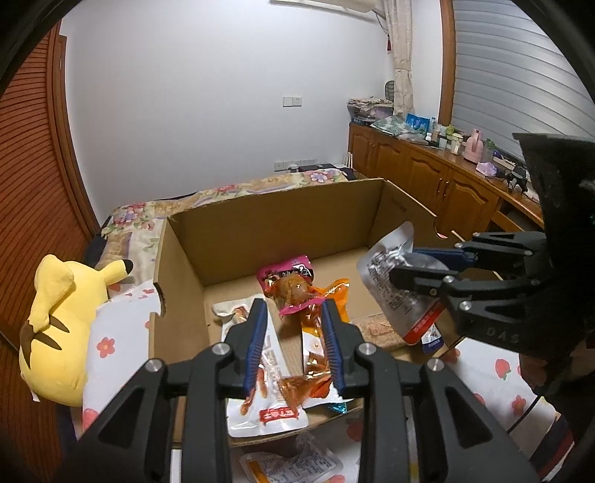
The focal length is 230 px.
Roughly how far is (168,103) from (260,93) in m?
0.748

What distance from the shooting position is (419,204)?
0.859 ft

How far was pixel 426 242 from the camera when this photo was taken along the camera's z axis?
26.2cm

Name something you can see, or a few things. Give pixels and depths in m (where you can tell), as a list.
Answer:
- orange pack [331, 294]
- yellow plush toy [56, 327]
- wooden cabinet [428, 175]: 1.309 m
- white chicken-feet pack [272, 372]: 0.211 m
- open cardboard box [193, 260]: 0.283 m
- crumpled silver pouch [387, 286]: 0.175 m

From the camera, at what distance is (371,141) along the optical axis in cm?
176.8

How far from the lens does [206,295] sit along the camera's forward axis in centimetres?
30.3

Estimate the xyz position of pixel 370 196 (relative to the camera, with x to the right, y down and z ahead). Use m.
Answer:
(0.113, -0.075, 0.325)

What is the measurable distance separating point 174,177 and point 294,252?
1.822 m

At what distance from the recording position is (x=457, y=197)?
112.2 cm

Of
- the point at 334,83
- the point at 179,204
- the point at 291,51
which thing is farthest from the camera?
the point at 334,83

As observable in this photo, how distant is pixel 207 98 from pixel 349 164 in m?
1.498

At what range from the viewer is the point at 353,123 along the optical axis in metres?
1.933

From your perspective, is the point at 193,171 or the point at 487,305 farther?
the point at 193,171

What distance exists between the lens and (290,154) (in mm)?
1999

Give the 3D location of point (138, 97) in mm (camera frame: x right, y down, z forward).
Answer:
(-1209, -1153, 1155)

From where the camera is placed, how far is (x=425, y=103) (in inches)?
56.97

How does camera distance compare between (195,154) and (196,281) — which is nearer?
(196,281)

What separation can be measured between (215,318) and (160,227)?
0.880 metres
